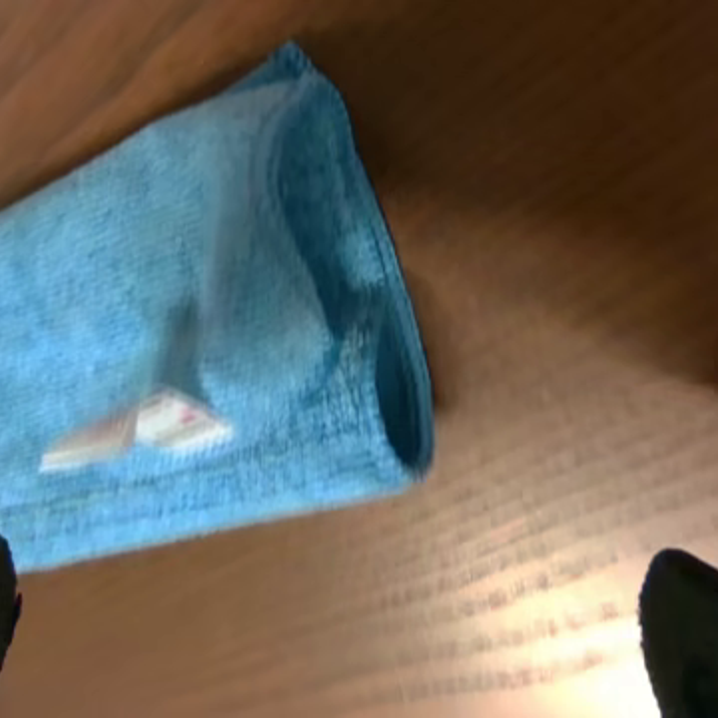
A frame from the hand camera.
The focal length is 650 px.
**Question:** Looking through the wrist camera, do I go up or down to face the fabric seen at (192, 272) head-on?
**Answer:** up

**Question:** Would the gripper still be short of the fabric seen at (192, 272) after advancing 16 centimeters in the direction it points? Yes or no?
**Answer:** no

**Question:** Need the left-right offset of the fabric seen at (192, 272) wrt the fingertips. Round it.
**Answer:** 3 centimeters left

